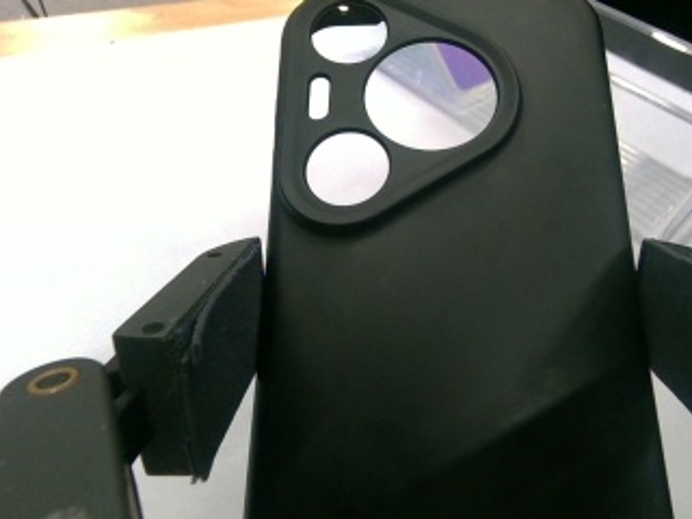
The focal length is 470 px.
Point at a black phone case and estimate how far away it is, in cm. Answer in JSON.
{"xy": [455, 405], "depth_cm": 8.0}
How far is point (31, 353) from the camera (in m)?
0.165
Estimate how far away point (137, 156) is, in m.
0.245
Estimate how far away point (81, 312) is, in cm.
18.0
